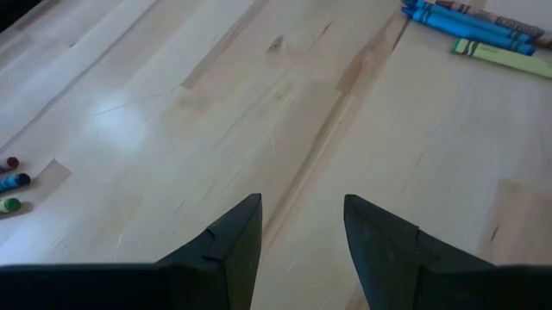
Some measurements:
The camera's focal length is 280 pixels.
Query: distance from camera to point column 44, row 196, in cm?
Result: Roughly 19.1 cm
Query: closer to camera: point column 134, row 38 or point column 50, row 148?
Result: Point column 50, row 148
Query: distance point column 44, row 196 and point column 490, row 259
Give it in cm.
Result: Roughly 27.3 cm
Query: Could you estimate how far point column 495, row 79 is from the camera, in cm?
Result: Roughly 18.1 cm
Query: From where this photo was taken, how far away is point column 490, row 259, in cm?
Result: Roughly 13.7 cm
Query: Not the pixel distance, the real one: how far is point column 535, row 251 from point column 134, row 38, in cm?
Result: Roughly 32.3 cm
Query: Camera-to-point column 342, row 249 range, in cm?
Result: Roughly 14.9 cm
Query: what depth is point column 535, row 251 at
Give it in cm.
Result: Roughly 13.6 cm
